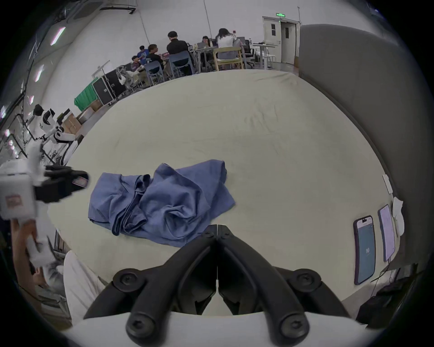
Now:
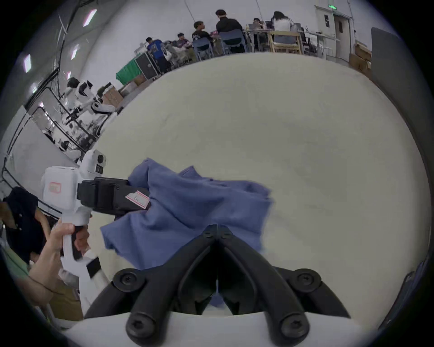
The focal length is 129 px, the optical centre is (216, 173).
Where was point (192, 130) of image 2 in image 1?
[131, 149]
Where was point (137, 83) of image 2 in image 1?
[94, 109]
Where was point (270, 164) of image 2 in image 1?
[170, 159]
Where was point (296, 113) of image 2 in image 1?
[196, 124]
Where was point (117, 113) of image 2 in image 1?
[78, 142]
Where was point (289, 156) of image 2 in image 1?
[182, 153]
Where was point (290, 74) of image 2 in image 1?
[208, 92]
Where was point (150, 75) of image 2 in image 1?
[106, 100]
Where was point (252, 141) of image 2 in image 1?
[163, 149]
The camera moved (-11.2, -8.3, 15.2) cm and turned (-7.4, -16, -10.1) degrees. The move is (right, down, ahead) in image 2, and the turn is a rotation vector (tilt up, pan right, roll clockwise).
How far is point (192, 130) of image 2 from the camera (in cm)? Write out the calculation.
In image 1: (131, 149)
Lens distortion: too large to triangulate
Depth by eye ≈ 31.8 cm
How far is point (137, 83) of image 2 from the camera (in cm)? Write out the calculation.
In image 1: (94, 109)
Lens distortion: too large to triangulate
Depth by eye ≈ 504.2 cm
